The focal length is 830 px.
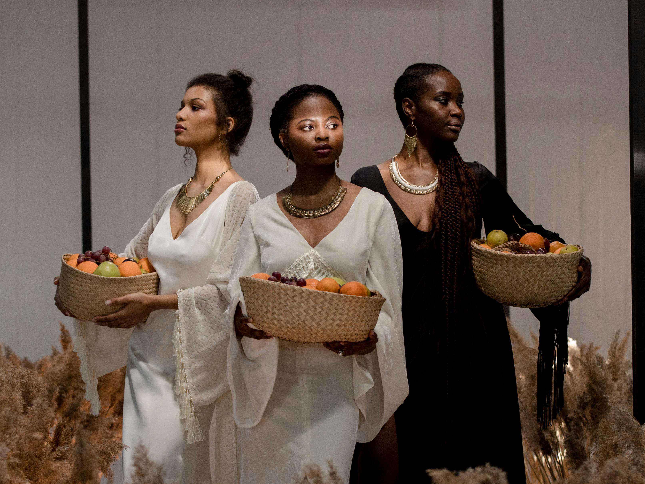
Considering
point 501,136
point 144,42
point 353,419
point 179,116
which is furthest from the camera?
point 144,42

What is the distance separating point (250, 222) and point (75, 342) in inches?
43.2

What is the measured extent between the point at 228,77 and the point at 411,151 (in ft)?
2.68

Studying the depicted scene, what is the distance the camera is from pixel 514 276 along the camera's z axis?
2.89 m

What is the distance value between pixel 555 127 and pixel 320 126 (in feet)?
15.1

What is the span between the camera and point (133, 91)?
266 inches

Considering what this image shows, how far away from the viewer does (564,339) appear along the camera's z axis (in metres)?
3.35

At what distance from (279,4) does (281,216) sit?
14.2ft

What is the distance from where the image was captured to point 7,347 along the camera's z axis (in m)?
4.65

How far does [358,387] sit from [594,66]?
5037 mm

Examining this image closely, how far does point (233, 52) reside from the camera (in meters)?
6.76

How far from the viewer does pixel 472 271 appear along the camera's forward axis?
3.08 metres

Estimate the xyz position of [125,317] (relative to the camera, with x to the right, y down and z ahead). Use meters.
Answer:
(-0.74, 0.28, 3.13)

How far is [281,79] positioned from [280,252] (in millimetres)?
4268

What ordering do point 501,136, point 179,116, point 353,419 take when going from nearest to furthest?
point 353,419 → point 179,116 → point 501,136

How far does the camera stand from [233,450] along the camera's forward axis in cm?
316

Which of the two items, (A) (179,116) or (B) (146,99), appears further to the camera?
(B) (146,99)

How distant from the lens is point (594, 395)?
11.3ft

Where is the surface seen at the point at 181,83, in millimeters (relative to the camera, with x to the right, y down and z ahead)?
(-1137, -1282, 6754)

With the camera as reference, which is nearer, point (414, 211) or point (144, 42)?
point (414, 211)

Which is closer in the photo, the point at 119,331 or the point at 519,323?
the point at 119,331

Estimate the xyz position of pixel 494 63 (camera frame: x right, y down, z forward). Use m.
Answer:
(0.93, -0.96, 4.53)

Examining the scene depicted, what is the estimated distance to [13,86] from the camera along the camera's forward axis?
6806mm
